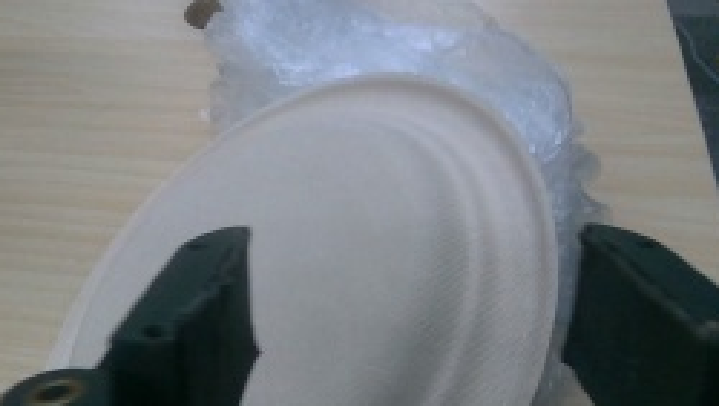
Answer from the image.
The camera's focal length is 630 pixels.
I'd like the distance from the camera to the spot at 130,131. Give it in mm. 301
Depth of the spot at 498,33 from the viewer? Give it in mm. 219
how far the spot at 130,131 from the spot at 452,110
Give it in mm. 188
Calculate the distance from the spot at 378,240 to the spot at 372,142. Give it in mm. 33
